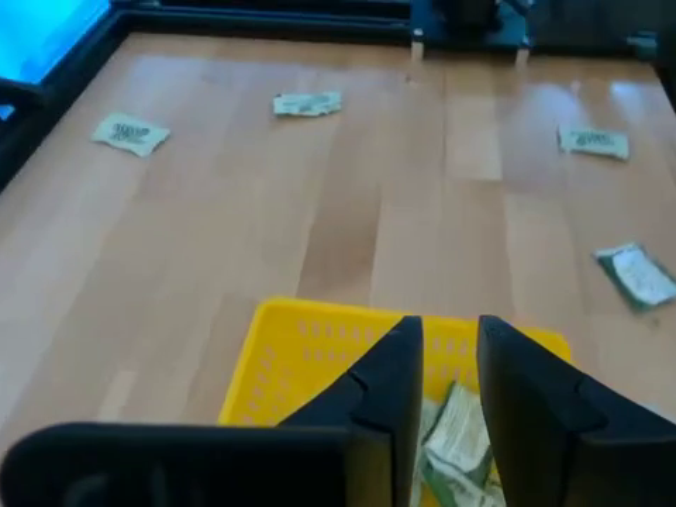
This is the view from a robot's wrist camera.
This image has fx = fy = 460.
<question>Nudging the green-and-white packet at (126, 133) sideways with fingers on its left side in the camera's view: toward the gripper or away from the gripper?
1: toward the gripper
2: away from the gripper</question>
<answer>1: toward the gripper</answer>
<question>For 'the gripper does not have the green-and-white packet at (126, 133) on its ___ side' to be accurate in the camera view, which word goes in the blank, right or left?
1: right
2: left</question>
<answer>1: right</answer>
